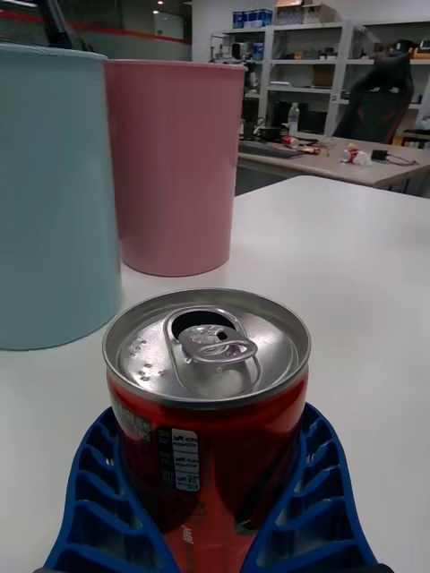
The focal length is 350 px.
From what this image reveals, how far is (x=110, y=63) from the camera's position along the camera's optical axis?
317 millimetres

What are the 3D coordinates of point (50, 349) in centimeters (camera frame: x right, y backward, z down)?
(-14.2, -30.6, 5.4)

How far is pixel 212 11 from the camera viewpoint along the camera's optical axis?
22.740 feet

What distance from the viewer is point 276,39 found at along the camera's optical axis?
645.2 cm

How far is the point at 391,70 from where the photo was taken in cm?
250.2

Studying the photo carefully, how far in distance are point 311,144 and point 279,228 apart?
1.67m

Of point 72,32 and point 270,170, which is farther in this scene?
point 270,170

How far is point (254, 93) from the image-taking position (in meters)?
6.95

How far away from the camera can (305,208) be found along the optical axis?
675 mm

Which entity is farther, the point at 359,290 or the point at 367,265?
the point at 367,265

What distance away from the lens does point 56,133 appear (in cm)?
23.4

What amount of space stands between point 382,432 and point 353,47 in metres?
7.26

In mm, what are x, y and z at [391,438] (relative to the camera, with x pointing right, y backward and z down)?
(120, -236, 102)

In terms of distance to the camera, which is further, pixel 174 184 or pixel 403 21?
pixel 403 21

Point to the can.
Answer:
[208,412]

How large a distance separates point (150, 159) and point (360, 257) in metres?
0.31

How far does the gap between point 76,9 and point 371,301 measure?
820.4 centimetres

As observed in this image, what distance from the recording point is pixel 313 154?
1.76 meters
